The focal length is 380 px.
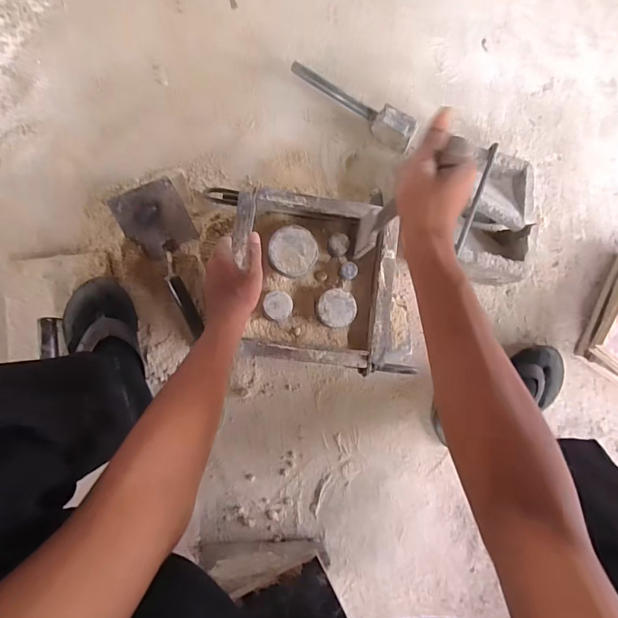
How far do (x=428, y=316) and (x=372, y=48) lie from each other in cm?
64.7

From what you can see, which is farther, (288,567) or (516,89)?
(516,89)

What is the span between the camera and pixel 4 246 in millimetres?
630

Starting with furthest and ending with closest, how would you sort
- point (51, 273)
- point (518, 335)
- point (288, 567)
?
point (518, 335)
point (51, 273)
point (288, 567)

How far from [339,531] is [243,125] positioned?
74.9 cm

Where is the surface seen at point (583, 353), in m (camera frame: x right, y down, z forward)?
(0.521, 0.086, 0.726)

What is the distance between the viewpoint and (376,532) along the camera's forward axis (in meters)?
0.656

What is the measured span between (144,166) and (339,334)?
1.507ft

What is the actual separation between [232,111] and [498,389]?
67.1cm

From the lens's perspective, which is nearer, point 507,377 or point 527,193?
point 507,377

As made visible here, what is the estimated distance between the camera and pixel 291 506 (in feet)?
2.130

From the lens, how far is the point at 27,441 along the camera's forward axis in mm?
267

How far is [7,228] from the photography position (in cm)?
63.4

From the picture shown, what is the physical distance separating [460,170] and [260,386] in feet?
1.517

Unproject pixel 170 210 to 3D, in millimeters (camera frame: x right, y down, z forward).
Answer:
(-227, -160, 623)

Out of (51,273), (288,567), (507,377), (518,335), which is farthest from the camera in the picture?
(518,335)

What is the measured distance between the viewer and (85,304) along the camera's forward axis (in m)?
0.602

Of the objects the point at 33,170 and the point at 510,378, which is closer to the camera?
the point at 510,378

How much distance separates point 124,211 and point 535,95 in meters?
0.822

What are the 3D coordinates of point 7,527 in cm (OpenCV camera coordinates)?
(-18.1, 13.1, 22.9)

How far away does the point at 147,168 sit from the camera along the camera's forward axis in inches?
26.89

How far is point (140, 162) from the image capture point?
682 millimetres

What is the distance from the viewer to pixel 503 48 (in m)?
0.776
